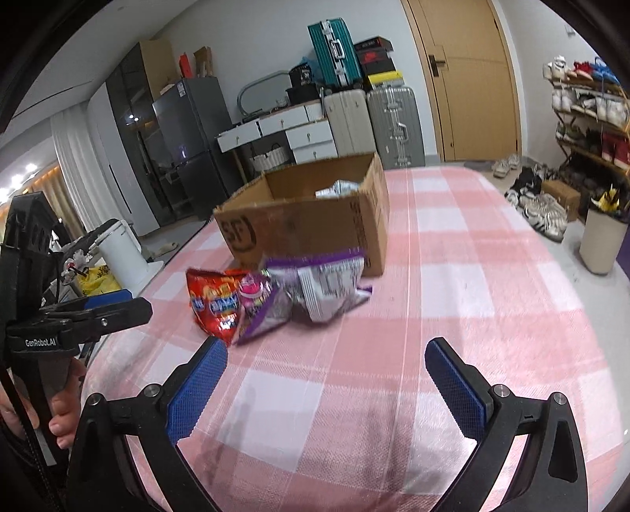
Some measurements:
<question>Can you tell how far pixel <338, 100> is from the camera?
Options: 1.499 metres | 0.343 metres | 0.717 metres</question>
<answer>1.499 metres</answer>
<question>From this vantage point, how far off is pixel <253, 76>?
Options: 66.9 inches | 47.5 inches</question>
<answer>66.9 inches</answer>
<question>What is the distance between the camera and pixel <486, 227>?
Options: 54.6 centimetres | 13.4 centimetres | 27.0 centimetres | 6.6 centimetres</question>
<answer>27.0 centimetres</answer>
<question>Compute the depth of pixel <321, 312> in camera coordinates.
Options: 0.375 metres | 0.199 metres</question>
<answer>0.199 metres</answer>
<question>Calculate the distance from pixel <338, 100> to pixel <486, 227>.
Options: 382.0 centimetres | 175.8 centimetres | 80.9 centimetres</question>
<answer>175.8 centimetres</answer>
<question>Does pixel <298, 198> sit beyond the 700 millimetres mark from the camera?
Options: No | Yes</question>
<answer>No</answer>
